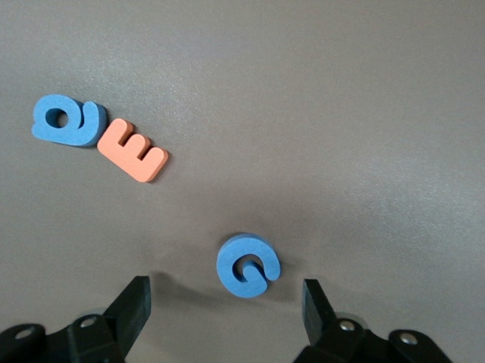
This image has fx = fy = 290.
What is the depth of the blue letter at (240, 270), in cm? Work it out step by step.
Actual size: about 3.2 cm
Edge pixels: (224, 286), (268, 245)
Size in the image = sqrt((268 - 224)^2 + (286 - 245)^2) = 60 px
Depth = focal length * actual size / size in the image = 290 * 3.2 / 60 = 15.5 cm
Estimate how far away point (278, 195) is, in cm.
15.5
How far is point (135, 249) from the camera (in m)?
0.16
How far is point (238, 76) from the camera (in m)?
0.15
